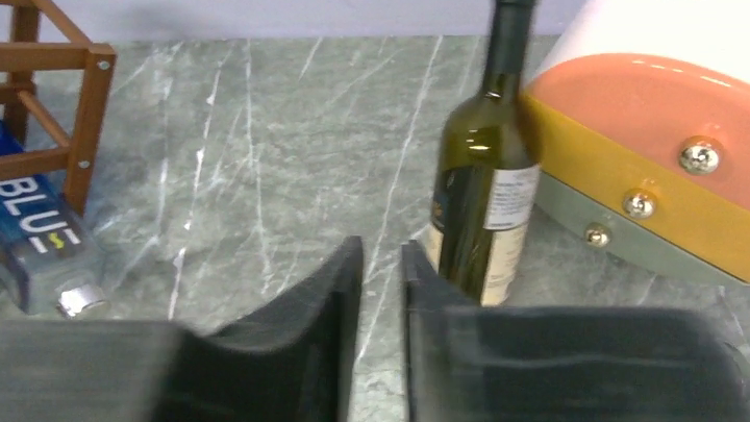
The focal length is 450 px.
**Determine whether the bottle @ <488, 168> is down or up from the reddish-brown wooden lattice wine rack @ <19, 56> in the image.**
down

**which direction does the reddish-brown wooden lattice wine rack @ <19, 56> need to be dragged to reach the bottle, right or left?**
right

